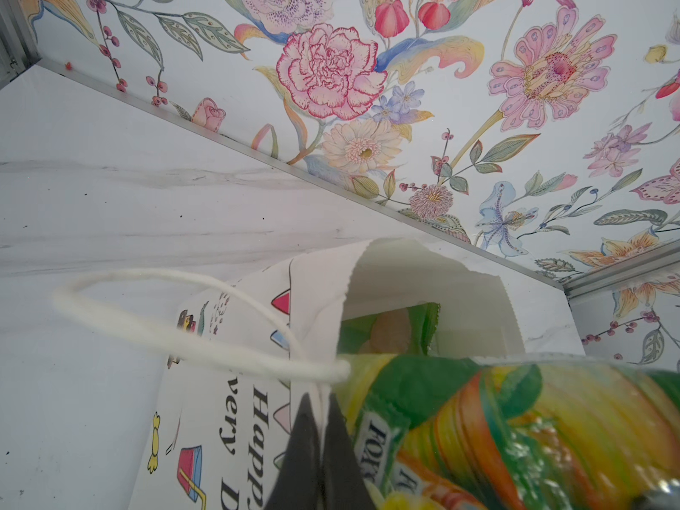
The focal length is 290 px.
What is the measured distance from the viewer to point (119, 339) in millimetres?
294

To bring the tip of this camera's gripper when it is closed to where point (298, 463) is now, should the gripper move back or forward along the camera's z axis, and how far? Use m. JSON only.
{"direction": "back", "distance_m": 0.028}

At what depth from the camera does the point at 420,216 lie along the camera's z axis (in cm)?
64.2

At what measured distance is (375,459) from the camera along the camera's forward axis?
0.112 meters

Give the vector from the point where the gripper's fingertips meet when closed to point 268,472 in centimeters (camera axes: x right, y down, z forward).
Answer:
(-1.9, 2.5, 0.8)

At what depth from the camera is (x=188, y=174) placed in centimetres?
41.9

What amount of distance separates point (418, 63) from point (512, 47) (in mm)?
118

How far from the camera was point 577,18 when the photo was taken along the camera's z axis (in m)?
0.361

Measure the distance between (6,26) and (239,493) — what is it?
62.4 centimetres

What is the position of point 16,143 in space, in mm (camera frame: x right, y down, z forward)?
(-409, -132, 329)

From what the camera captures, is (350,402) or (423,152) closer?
(350,402)

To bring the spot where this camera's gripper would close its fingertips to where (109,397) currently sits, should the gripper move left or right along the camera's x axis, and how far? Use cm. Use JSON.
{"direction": "left", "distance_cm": 22.3}

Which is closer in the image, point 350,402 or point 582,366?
point 582,366

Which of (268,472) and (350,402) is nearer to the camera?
(268,472)

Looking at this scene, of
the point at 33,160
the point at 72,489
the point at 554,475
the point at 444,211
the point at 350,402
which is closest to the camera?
the point at 554,475

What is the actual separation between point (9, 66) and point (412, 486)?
69.5cm

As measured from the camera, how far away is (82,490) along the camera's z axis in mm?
239

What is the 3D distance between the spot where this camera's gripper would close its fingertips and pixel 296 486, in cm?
3.4

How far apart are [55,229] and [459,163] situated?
61.0 centimetres

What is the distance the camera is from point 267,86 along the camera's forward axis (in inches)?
17.27

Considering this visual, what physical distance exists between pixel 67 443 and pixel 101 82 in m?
0.490

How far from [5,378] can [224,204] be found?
0.286 meters

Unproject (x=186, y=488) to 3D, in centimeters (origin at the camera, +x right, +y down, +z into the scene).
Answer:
(-8.4, 11.9, 15.3)

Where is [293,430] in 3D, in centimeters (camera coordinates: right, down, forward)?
(-1.3, 4.4, 7.7)

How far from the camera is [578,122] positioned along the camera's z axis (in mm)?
465

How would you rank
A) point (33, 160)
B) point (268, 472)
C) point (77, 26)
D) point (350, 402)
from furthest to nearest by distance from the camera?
1. point (77, 26)
2. point (33, 160)
3. point (350, 402)
4. point (268, 472)

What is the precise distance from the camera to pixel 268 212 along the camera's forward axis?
454 millimetres
